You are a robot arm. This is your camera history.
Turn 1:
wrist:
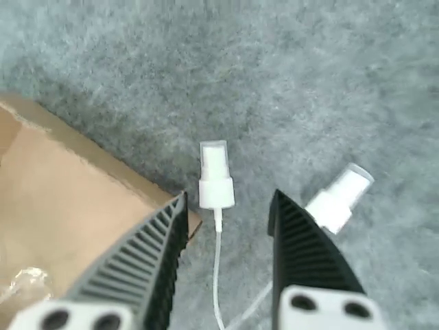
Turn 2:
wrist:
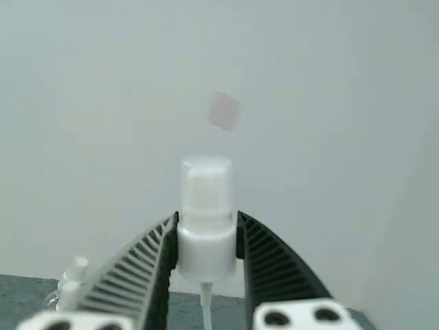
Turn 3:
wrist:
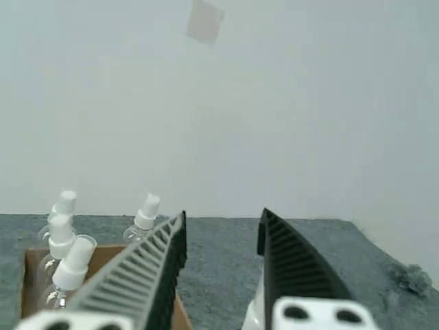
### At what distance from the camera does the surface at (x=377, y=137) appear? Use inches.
30.4 inches

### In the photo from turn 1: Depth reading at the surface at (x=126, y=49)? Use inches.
8.4 inches

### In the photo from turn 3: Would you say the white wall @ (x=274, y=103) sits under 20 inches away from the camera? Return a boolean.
false

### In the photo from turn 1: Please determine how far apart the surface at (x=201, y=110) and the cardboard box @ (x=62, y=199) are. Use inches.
4.9 inches

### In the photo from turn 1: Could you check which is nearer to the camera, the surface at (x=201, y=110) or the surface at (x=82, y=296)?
the surface at (x=82, y=296)

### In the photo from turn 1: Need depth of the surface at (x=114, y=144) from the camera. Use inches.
8.6 inches

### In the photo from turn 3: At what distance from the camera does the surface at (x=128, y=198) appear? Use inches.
24.6 inches

